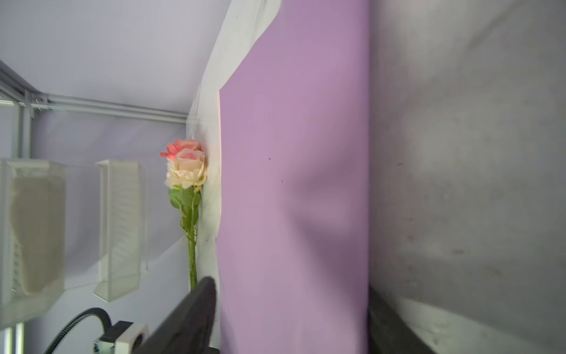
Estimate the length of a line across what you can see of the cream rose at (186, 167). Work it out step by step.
True size ≈ 7.4 cm
Opposite edges: (185, 188), (187, 148)
Size in pixels = √((187 − 185)² + (188 − 148)²) = 40 px
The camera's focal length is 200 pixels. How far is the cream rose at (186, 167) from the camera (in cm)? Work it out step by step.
Depth = focal length × true size / size in pixels = 200 × 7.4 / 40 = 37.0 cm
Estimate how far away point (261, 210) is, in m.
0.158
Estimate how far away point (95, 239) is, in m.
0.576
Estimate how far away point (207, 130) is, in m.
0.387
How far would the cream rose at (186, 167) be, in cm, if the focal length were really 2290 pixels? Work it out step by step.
Depth = focal length × true size / size in pixels = 2290 × 7.4 / 40 = 423.6 cm
